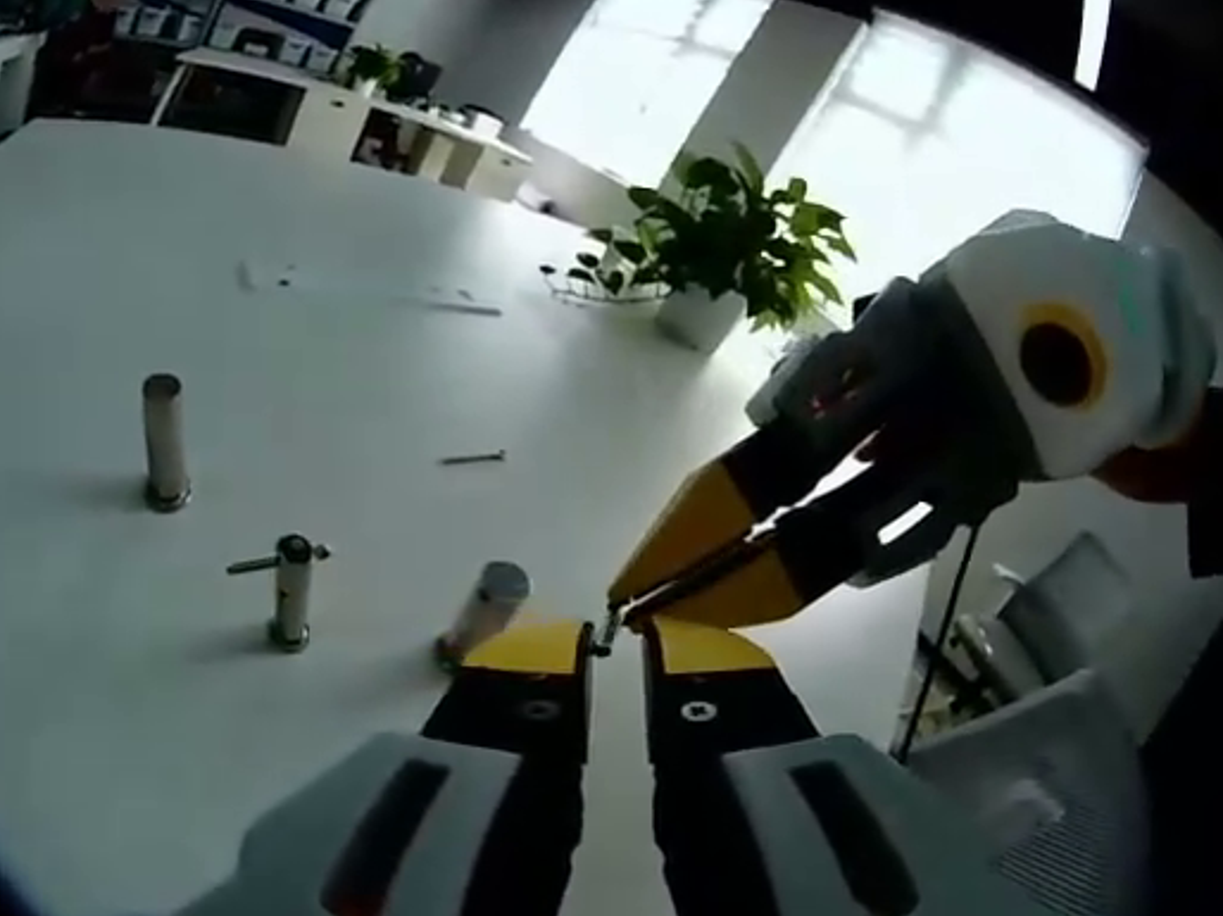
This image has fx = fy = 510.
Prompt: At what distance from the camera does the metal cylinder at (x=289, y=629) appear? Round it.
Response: 6 inches

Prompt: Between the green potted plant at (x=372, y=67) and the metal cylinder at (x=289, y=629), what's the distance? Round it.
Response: 137 inches

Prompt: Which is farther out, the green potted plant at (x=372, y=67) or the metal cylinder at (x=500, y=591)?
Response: The green potted plant

